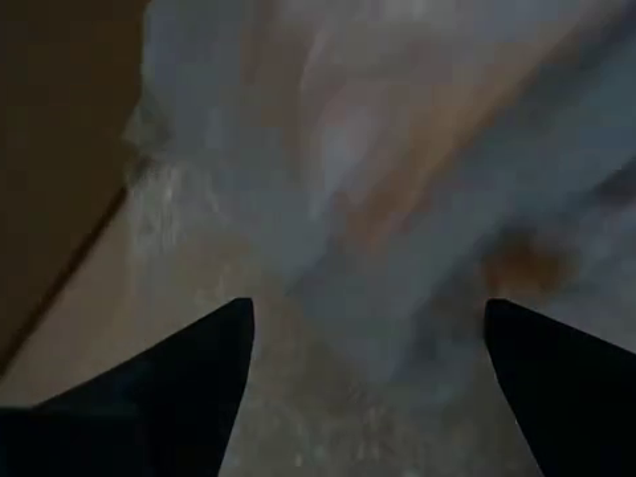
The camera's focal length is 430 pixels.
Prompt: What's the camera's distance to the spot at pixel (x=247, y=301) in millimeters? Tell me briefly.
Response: Somewhere near 105 mm.

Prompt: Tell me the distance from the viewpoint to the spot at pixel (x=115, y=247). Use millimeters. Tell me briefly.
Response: About 217 mm from the camera.

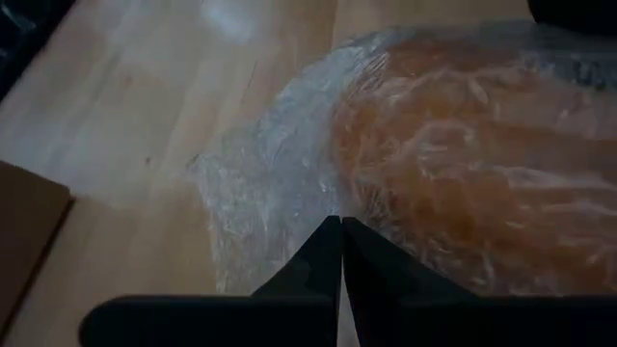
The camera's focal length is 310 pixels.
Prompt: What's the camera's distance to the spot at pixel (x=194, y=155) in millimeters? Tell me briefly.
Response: Somewhere near 232 mm.

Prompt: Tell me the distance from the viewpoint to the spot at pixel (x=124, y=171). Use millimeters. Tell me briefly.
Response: About 254 mm from the camera.

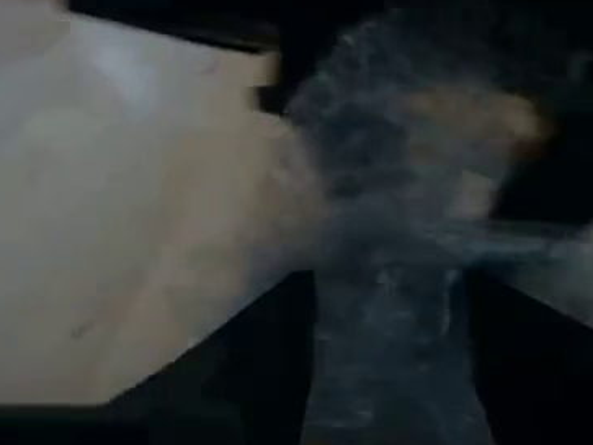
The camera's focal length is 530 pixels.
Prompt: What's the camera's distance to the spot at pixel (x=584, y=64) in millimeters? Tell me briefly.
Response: Somewhere near 102 mm.

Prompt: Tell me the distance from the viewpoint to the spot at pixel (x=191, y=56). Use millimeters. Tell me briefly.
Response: About 405 mm from the camera.

